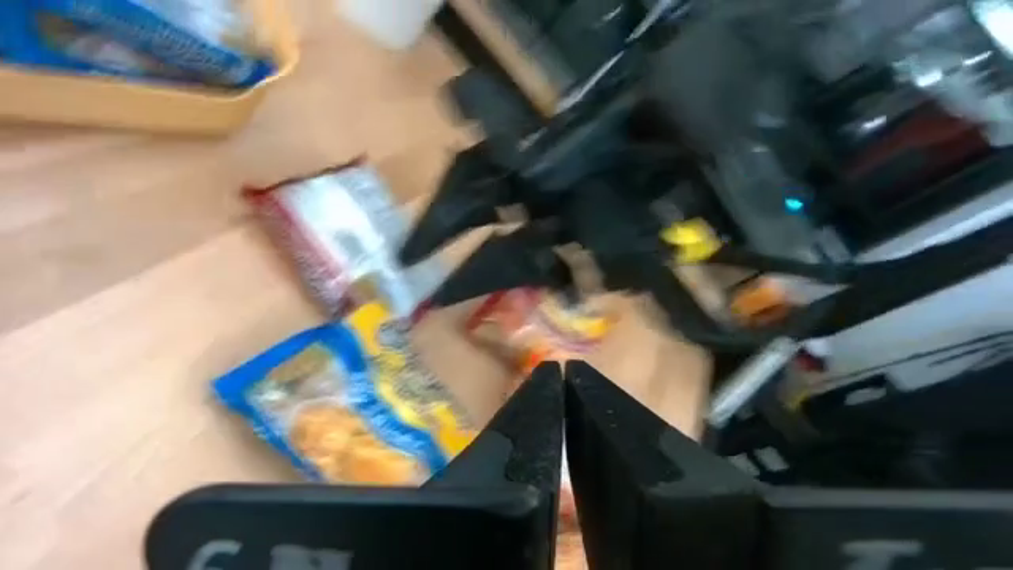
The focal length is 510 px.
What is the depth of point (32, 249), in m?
0.267
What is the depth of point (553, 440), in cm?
7.0
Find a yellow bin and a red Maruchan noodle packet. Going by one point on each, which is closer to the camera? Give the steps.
Yellow bin: at (51, 97), depth ~ 27.4 cm
Red Maruchan noodle packet: at (336, 220), depth ~ 37.0 cm
Depths: 27.4 < 37.0
Answer: yellow bin
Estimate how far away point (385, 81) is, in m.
0.552
